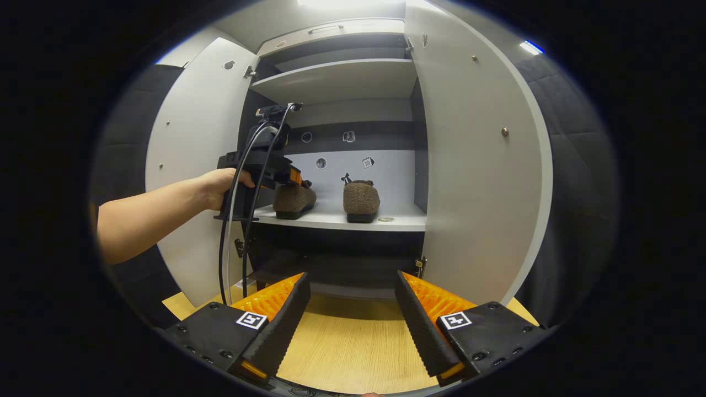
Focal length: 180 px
Give me the range from the camera to the shoe at (x=361, y=199). In millimetres, please.

about 353mm

Does the shoe at (x=361, y=199) measure wider than 100mm across? Yes or no?

no

